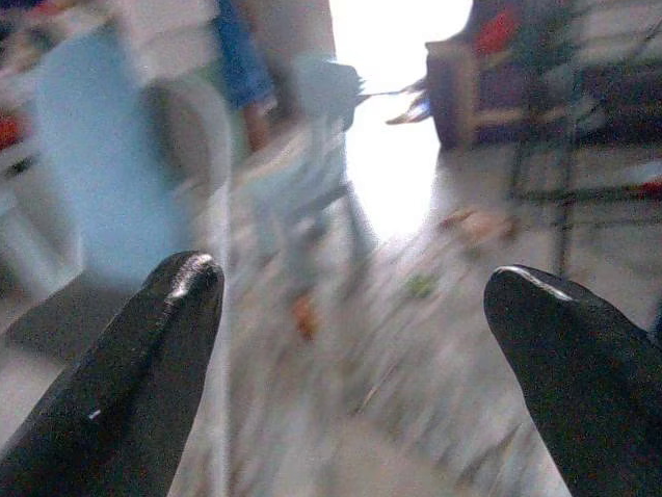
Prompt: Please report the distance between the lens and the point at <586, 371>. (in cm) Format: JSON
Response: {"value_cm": 6.9}

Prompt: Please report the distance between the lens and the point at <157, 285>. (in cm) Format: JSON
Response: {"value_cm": 8.0}

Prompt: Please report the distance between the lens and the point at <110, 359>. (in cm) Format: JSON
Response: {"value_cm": 6.2}

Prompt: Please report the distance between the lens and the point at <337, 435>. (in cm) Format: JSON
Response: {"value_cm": 87.0}

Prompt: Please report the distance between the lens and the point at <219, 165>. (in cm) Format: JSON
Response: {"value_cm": 68.8}

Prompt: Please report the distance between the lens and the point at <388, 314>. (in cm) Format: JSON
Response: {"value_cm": 111.4}

